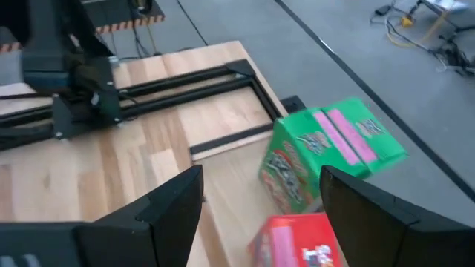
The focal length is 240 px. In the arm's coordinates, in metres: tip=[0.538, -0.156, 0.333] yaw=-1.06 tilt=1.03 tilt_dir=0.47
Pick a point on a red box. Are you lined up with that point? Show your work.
Red box: at (297, 241)
Spot straight below the gripper: (238, 260)
Gap right in the picture ≈ 0.031 m
Gap up in the picture ≈ -0.010 m (as if seen from straight overhead; perspective puts the point's pixel above the landing spot)
Picture right, in the arm's axes = (cos(yaw), sin(yaw)) = (cos(-1.06), sin(-1.06)) = (0.489, -0.872)
Picture up, in the arm's axes = (-sin(yaw), cos(yaw)) = (0.872, 0.489)
Move = gap right × picture right + gap up × picture up = 0.031 × (0.489, -0.872) + (-0.010) × (0.872, 0.489) = (0.006, -0.032) m
Goal = tip + move = (0.538, -0.156) + (0.006, -0.032) = (0.544, -0.188) m
Length of the move = √(0.006² + (-0.032)²) = 0.033 m
Lined up (within 0.02 m)? 0.033 ≥ 0.02, so no
